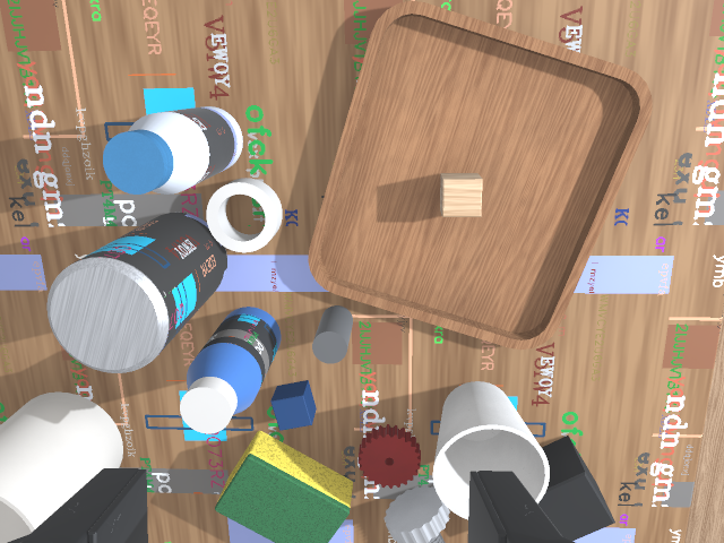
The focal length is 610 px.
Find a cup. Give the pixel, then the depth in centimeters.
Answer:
[484, 446], 45.6 centimeters

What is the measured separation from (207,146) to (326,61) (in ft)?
0.347

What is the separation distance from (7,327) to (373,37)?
13.58 inches

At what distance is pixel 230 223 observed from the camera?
0.428 m

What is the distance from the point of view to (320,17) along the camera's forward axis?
38.4 cm

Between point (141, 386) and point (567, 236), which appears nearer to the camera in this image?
point (567, 236)

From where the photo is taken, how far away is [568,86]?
0.384m

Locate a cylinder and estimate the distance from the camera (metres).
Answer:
(333, 335), 0.396 metres

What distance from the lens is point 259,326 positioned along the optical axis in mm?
421

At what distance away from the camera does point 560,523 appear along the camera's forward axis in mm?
427

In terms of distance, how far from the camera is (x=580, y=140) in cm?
39.3

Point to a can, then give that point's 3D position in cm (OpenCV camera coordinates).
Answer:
(136,292), at (-11.6, 1.1, 31.5)

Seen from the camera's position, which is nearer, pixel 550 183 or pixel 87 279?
pixel 87 279

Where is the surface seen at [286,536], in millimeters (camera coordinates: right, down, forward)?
(-56, 199, 458)

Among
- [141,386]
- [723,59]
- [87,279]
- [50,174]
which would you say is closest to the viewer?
[87,279]

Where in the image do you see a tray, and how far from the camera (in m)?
(497, 128), 0.394 m

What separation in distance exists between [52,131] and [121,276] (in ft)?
0.549

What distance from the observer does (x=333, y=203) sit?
40.2cm

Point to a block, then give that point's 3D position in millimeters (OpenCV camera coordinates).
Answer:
(460,195), at (62, -48, 381)

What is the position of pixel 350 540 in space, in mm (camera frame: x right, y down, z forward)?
(-10, 220, 502)

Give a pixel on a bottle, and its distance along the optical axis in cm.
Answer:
(173, 151), 30.7 cm

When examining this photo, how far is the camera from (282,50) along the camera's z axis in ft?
1.283

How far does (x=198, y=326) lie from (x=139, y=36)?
0.663 ft
